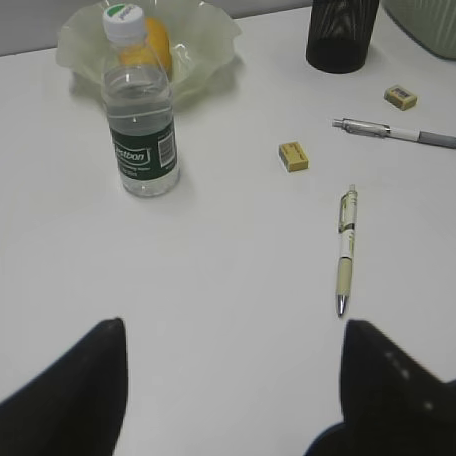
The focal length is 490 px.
Tool tip moves 40 centimeters along its heading. Still short of the bottle @ <137, 94> afterwards? Return a boolean. False
By how much, and which way, is the bottle @ <137, 94> off to the side of the gripper, in centimeters? 7.3 to the left
